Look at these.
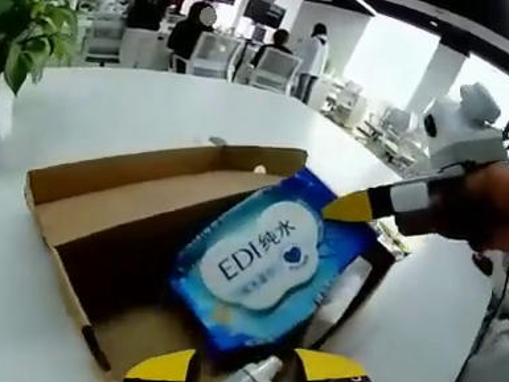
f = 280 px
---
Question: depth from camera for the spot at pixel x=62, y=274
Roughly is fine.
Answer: Somewhere near 13 centimetres.

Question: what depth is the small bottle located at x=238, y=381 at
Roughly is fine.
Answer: Roughly 17 centimetres from the viewpoint.

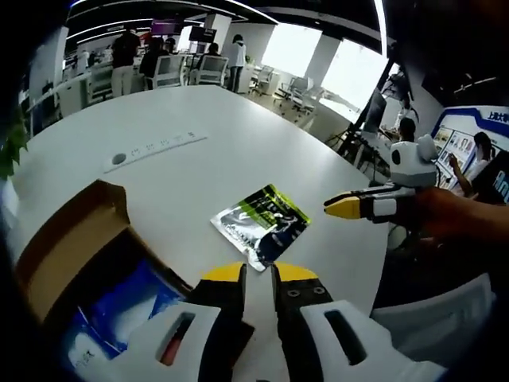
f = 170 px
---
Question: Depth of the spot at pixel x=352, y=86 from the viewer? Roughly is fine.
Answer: 335 centimetres, roughly.

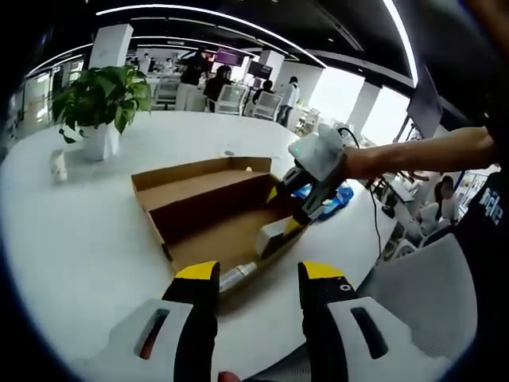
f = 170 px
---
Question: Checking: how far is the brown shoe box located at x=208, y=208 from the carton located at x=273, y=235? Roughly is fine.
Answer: Roughly 13 centimetres.

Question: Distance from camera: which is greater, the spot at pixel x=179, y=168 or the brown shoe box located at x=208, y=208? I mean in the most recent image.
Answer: Probably the spot at pixel x=179, y=168.

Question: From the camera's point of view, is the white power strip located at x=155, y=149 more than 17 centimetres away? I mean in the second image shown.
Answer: yep

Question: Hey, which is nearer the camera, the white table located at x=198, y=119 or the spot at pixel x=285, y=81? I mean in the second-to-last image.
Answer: the white table located at x=198, y=119

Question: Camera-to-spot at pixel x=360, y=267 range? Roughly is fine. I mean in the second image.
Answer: Roughly 28 centimetres from the viewpoint.

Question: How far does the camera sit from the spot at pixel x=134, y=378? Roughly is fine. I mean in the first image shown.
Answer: About 7 centimetres.

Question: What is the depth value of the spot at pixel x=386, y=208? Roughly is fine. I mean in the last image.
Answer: Looks like 68 centimetres.

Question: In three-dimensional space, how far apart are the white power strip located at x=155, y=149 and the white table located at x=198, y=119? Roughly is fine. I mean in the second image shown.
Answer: Best guess: 22 centimetres.

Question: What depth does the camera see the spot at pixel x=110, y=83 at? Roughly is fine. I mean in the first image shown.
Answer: I'd say 69 centimetres.

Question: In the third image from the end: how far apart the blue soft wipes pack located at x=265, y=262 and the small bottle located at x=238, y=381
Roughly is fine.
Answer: Somewhere around 10 centimetres.

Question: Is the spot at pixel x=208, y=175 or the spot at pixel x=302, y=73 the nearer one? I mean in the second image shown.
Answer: The spot at pixel x=208, y=175, I think.

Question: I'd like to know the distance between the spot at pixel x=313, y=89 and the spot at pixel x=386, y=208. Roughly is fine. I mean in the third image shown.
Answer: I'd say 578 centimetres.

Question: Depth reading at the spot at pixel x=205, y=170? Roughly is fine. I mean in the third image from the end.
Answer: Maybe 42 centimetres.

